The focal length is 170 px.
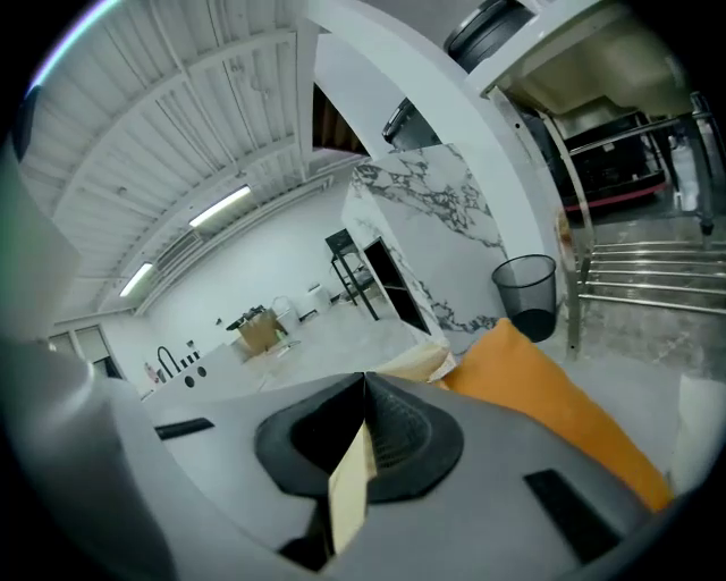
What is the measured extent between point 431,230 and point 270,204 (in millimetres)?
3833

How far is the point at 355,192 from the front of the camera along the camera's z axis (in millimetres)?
529

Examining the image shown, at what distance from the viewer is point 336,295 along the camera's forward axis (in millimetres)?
4031

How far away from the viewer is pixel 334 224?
394.5 centimetres

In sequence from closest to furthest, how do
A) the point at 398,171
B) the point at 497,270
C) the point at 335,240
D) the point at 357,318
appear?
the point at 398,171 < the point at 497,270 < the point at 335,240 < the point at 357,318

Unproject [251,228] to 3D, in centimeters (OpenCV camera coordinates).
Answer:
(-267.3, -139.9, 343.4)

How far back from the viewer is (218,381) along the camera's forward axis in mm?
1267

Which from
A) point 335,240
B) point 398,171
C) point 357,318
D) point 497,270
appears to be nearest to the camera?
point 398,171

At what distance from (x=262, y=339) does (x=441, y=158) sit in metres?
3.593

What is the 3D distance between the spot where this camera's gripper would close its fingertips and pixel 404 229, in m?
0.454

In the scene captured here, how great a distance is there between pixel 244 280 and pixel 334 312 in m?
2.384

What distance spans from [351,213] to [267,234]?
3.741 metres

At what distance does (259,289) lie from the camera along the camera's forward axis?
3.553 meters

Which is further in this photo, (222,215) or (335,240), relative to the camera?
(222,215)

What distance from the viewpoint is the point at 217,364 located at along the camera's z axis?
139.4 centimetres

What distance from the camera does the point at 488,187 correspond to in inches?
20.50

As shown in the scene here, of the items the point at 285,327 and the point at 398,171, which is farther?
the point at 285,327

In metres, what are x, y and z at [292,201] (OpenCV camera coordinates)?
(-1.720, -2.034, 3.555)

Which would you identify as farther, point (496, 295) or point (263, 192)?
point (263, 192)

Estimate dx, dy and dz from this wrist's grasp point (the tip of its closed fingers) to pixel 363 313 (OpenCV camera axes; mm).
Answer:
(-20, 240, 1857)

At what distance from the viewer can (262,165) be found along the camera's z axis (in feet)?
7.747

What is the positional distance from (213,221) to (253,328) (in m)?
2.504

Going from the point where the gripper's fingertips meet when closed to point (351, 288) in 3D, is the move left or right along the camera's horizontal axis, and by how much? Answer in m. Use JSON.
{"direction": "left", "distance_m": 0.261}

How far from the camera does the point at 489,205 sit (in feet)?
1.844

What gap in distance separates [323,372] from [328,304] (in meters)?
2.481

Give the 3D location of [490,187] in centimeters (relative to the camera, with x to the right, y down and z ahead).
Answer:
(47.7, -38.6, 51.2)

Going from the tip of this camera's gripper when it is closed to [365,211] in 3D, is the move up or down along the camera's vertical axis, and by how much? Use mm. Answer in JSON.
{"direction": "up", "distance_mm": 314}
